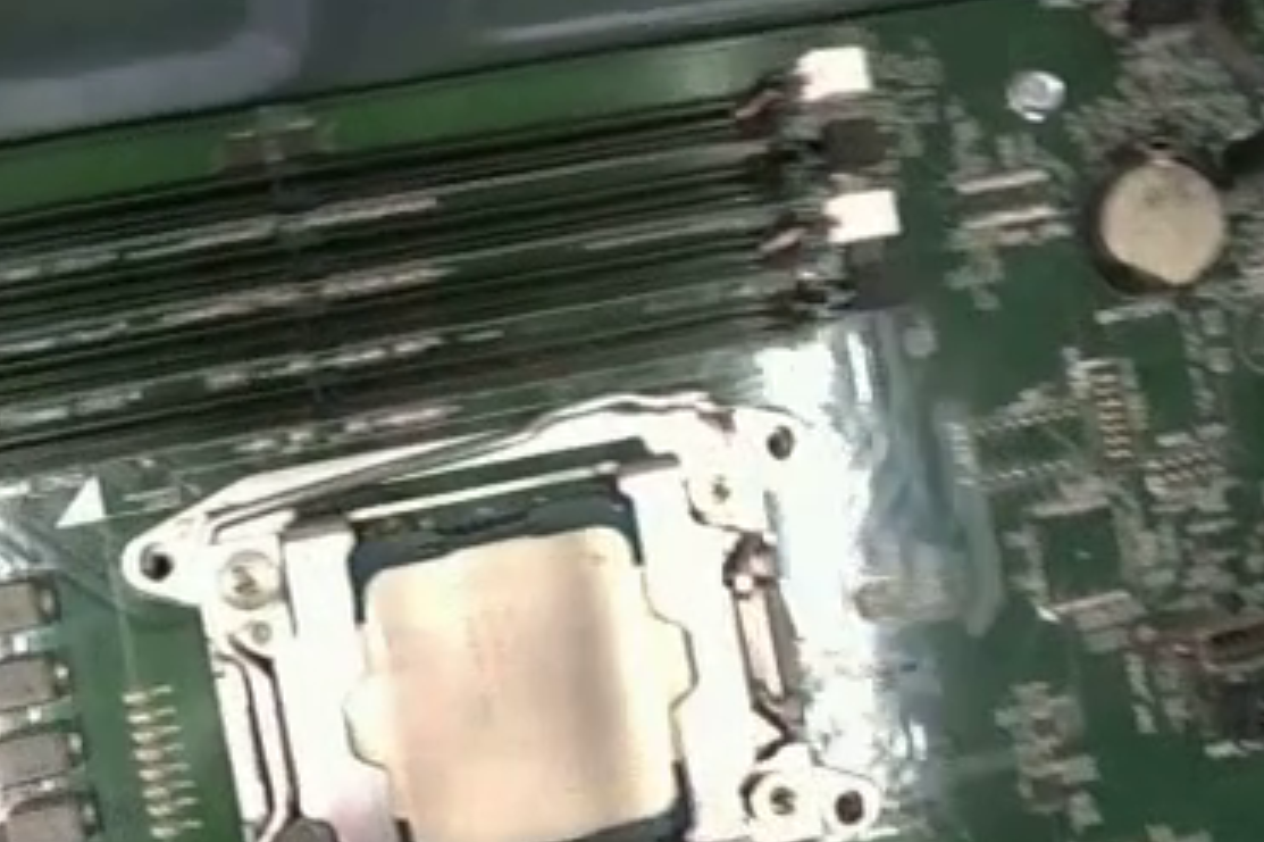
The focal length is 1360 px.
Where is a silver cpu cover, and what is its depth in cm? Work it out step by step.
Pixel: (499, 700)
Endpoints: (231, 749), (787, 628)
Size in pixels = sqrt((787 - 231)^2 + (749 - 628)^2) = 569 px
Actual size ≈ 8.3 cm
Distance = focal length * actual size / size in pixels = 1360 * 8.3 / 569 = 19.8 cm
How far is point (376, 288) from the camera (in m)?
0.197
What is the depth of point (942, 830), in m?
0.207
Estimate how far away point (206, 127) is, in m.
0.195
